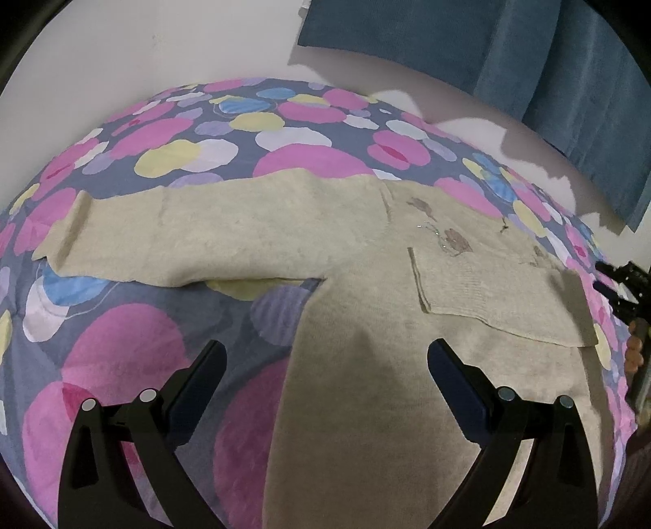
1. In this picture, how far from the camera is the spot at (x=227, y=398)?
about 0.125m
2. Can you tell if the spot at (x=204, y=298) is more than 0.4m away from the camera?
no
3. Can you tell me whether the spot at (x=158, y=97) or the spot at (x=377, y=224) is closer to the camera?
the spot at (x=377, y=224)
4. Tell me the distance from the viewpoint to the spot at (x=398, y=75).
about 0.509m
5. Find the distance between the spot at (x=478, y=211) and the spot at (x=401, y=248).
about 0.215m
